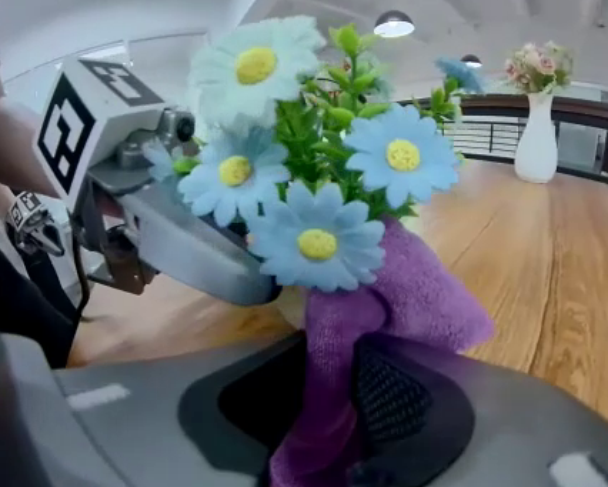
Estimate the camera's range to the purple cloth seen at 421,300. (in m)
Approximately 0.091 meters.
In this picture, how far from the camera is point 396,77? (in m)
Approximately 4.573 meters.
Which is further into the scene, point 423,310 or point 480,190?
Point 480,190.
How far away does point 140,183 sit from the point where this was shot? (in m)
Approximately 0.103 meters.
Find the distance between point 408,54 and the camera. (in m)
Approximately 3.875 meters.
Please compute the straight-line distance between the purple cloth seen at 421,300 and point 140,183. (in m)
Approximately 0.156 meters.
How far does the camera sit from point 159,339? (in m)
Approximately 0.176 meters.
